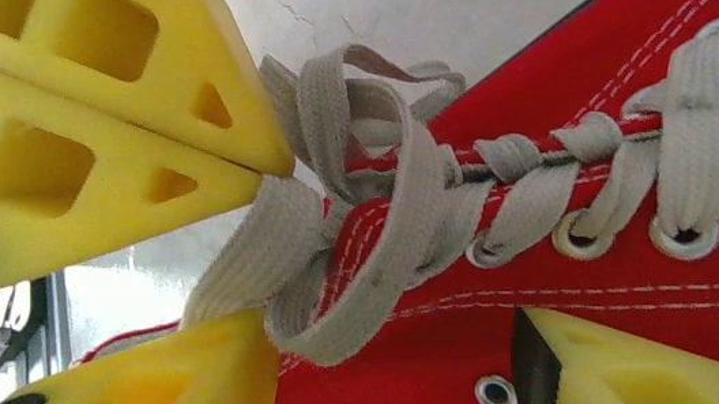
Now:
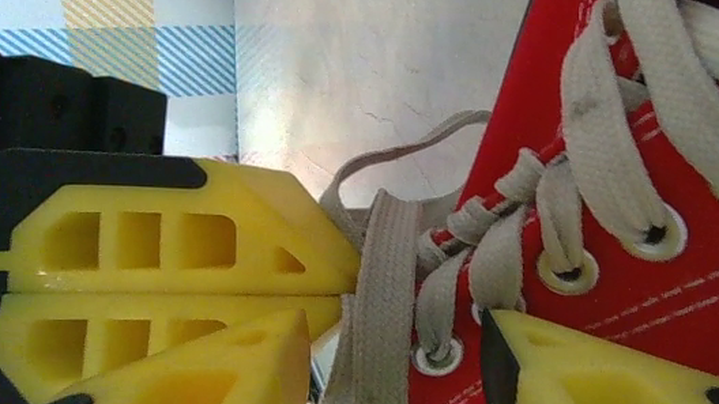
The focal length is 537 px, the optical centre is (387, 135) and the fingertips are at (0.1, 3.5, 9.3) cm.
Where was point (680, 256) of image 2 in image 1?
[697, 260]
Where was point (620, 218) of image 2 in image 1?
[678, 210]
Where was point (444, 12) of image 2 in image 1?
out of view
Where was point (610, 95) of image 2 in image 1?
out of view
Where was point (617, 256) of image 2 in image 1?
[637, 240]
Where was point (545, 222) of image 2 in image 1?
[612, 188]
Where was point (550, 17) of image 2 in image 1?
[623, 13]
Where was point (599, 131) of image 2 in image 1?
[705, 131]
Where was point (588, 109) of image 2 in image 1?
[700, 108]
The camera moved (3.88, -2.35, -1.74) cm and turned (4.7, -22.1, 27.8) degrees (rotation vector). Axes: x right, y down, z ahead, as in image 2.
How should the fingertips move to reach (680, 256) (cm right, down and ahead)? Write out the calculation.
Match in image 1: (697, 260)
Lens distortion: small
Without the rotation = (697, 260) rotated by (-4.7, 22.1, -27.8) degrees = (1130, 73)
Parallax in x = 1130 - 680 = 450 px
Pixels from centre = 1130 - 387 = 743 px
Depth = (focal length · move right - pixels from centre · move ahead) / parallax = (537 · 3.88 - 743 · (-1.74)) / 450 = (2083.56 - (-1292.82)) / 450 = 3376.38 / 450 = 7.5 cm
Right of the camera = (x - centre x) · depth / focal length = (680 - 387) · 7.5 / 537 = 4.1 cm
Down from the camera = (y - centre y) · depth / focal length = (256 - 135) · 7.5 / 537 = 1.7 cm
Offset = (right, down, depth) - fingertips = (4.1, 1.7, 7.5) - (0.1, 3.5, 9.3) = (4.0, -1.8, -1.8) cm
Between the fingers? no
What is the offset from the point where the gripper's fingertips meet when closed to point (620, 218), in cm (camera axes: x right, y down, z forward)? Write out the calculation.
Match in image 1: (678, 210)
Lens distortion: small
Without the rotation = (678, 210) rotated by (-4.7, 22.1, -27.8) degrees = (1049, 26)
Parallax in x = 1049 - 620 = 429 px
Pixels from centre = 1049 - 387 = 662 px
Depth = (focal length · move right - pixels from centre · move ahead) / parallax = (537 · 3.88 - 662 · (-1.74)) / 429 = (2083.56 - (-1151.88)) / 429 = 3235.44 / 429 = 7.5 cm
Right of the camera = (x - centre x) · depth / focal length = (620 - 387) · 7.5 / 537 = 3.3 cm
Down from the camera = (y - centre y) · depth / focal length = (218 - 135) · 7.5 / 537 = 1.2 cm
Offset = (right, down, depth) - fingertips = (3.3, 1.2, 7.5) - (0.1, 3.5, 9.3) = (3.2, -2.3, -1.8) cm
Between the fingers? no
